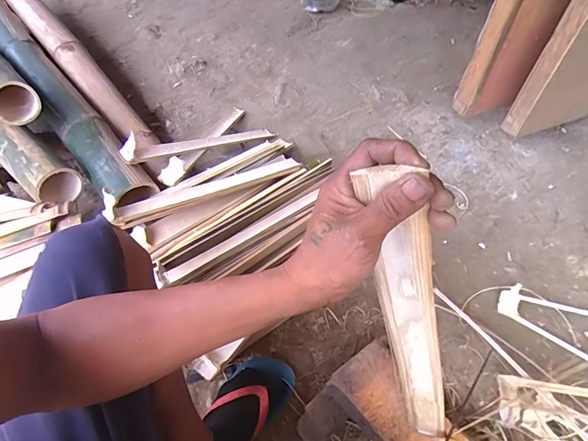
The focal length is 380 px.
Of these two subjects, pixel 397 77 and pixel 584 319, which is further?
pixel 397 77

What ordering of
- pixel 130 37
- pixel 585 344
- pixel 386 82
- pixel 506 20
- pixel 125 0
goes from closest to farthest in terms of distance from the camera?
pixel 585 344
pixel 506 20
pixel 386 82
pixel 130 37
pixel 125 0

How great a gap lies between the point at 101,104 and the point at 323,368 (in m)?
0.911

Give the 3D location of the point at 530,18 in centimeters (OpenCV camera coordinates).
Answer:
(52.9, -45.8, 91.3)

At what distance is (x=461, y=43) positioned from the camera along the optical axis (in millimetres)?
1481

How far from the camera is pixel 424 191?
246 mm

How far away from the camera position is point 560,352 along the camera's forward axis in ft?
2.596

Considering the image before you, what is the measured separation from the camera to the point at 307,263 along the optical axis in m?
0.274

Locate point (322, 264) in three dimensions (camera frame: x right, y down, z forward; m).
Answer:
(0.019, 0.031, 0.267)

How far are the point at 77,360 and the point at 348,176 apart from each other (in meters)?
0.248

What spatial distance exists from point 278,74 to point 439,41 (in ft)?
2.105

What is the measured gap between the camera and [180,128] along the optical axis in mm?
1103

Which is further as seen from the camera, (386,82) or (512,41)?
(386,82)

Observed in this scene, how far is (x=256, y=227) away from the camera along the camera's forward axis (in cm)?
73.8

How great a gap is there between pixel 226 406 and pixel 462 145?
912 millimetres

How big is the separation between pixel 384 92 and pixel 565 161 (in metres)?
0.518

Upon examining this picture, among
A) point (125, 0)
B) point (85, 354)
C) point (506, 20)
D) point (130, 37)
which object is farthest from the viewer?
point (125, 0)

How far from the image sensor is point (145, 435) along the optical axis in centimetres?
47.0

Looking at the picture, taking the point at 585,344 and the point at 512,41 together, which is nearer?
the point at 585,344

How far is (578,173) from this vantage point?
3.463ft

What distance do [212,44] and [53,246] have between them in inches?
51.60

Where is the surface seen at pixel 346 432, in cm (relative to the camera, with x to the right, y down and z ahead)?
(8.8, 36.7, 66.4)

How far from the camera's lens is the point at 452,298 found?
830 millimetres
